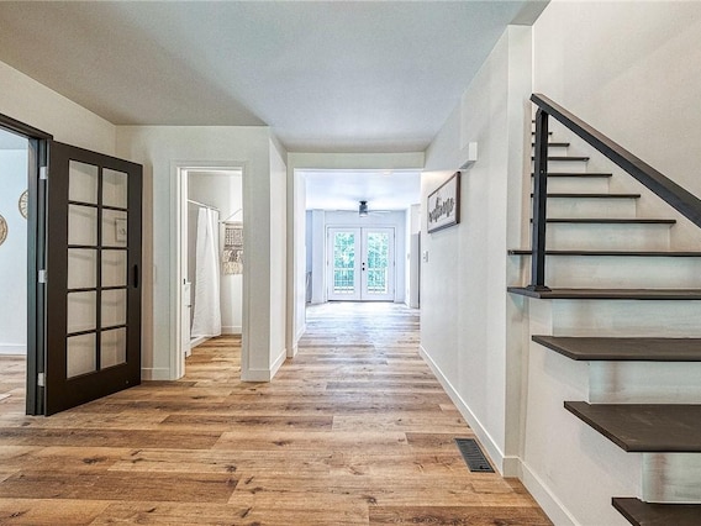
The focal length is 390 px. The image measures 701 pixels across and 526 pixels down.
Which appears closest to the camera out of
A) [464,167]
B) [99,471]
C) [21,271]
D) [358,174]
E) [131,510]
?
[131,510]

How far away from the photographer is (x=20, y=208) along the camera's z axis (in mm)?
4760

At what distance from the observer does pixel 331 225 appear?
10.9m

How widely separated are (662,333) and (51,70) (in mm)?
3890

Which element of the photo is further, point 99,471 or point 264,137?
point 264,137

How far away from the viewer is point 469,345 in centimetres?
274

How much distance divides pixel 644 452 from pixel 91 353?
372 centimetres

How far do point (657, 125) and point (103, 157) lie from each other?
424 cm

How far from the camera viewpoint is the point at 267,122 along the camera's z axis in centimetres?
359

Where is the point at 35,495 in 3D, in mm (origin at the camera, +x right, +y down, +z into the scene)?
(-1535, 1133, 1898)

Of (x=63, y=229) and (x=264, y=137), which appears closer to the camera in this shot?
(x=63, y=229)

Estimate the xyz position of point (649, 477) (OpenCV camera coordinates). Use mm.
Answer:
(928, 663, 1188)

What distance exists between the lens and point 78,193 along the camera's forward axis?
124 inches

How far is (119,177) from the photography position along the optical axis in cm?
353

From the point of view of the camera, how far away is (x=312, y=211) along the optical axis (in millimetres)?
10824

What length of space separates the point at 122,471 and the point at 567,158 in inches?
147

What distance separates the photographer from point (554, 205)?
264cm

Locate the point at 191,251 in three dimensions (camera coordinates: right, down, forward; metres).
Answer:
(-2.24, -0.17, 5.50)

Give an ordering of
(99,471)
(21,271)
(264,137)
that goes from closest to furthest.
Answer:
(99,471), (264,137), (21,271)

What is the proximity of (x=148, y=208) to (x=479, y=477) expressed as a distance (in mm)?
3551

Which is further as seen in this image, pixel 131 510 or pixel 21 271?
pixel 21 271

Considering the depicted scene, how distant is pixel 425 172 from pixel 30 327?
392 centimetres

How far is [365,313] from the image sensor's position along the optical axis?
861 cm
